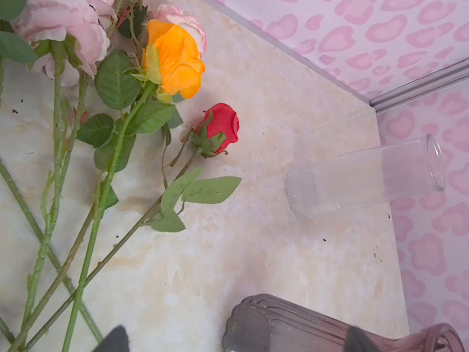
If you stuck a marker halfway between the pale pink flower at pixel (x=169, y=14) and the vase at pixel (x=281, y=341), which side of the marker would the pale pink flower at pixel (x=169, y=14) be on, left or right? left
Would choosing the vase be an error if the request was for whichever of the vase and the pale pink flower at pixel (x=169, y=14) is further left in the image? yes
